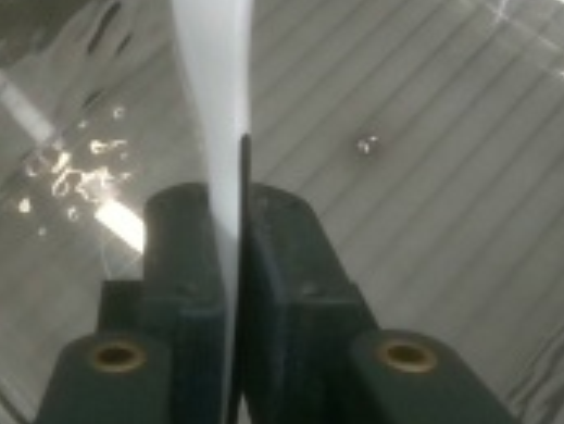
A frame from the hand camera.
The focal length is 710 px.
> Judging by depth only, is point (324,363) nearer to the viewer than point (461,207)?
yes
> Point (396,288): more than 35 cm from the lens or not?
no
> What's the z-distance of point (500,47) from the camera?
The range from the camera to point (500,47) is 25.4 cm.
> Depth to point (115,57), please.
The camera is separated from point (115,57) by 22.1 cm.
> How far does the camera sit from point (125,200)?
The picture puts point (125,200) at a depth of 21.6 cm.
